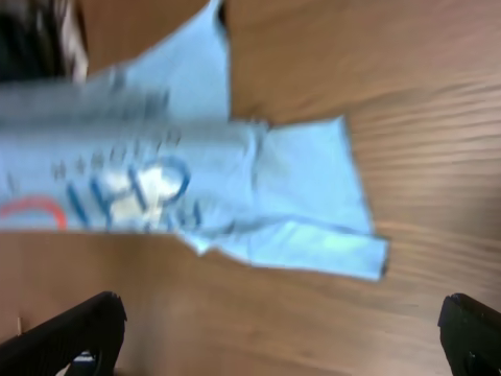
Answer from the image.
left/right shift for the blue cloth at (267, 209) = 1.8 cm left.
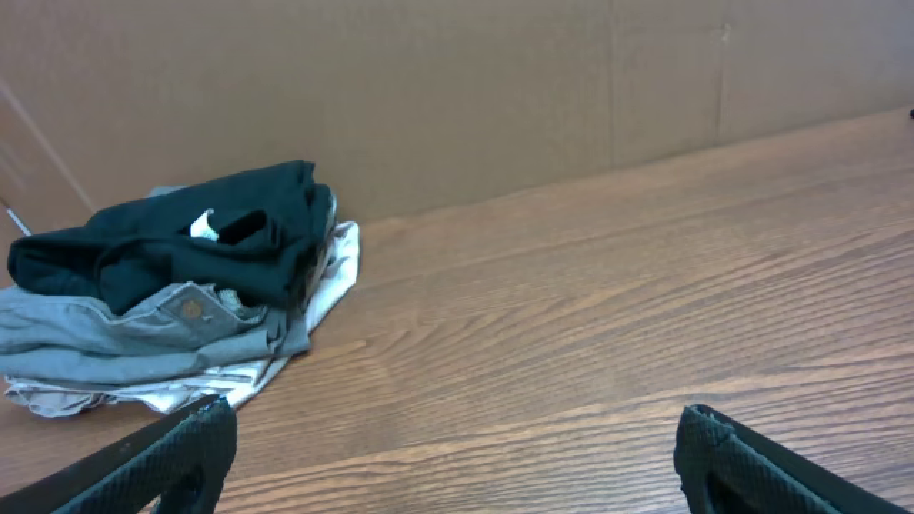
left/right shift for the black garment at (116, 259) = 28.4 cm left.
